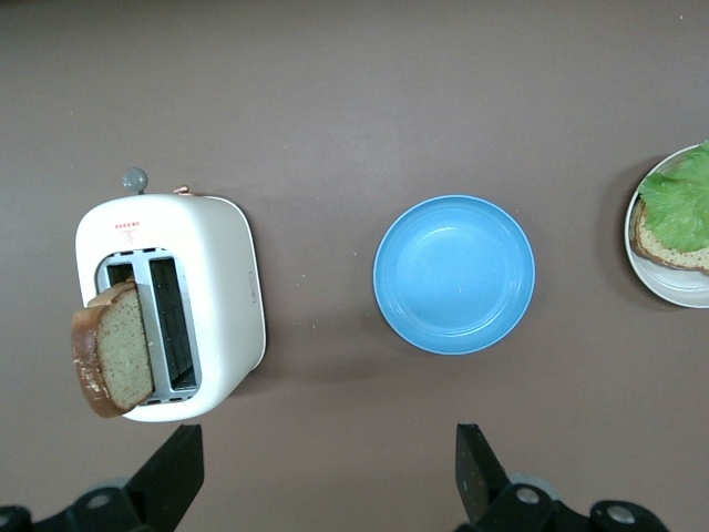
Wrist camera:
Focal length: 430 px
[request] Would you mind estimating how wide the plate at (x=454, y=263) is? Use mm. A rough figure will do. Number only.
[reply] 199
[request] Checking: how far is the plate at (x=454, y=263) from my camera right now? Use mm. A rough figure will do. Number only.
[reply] 545
